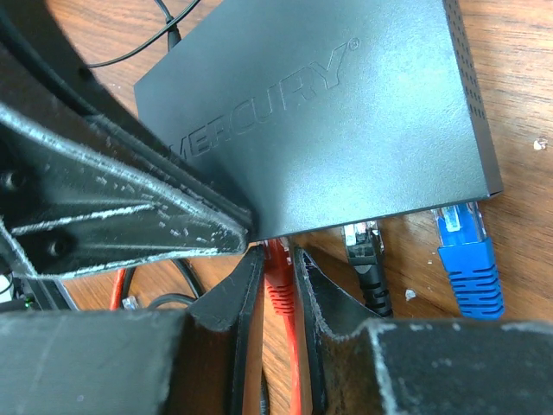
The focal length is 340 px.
In this image, the depth of pixel [537, 85] is roughly 96 mm.
The picture puts pixel [56, 145] at a depth of 100 mm.
Looking through the camera, pixel [319, 62] is about 111 mm away.
From the lens, pixel [155, 93] is about 175 mm away.
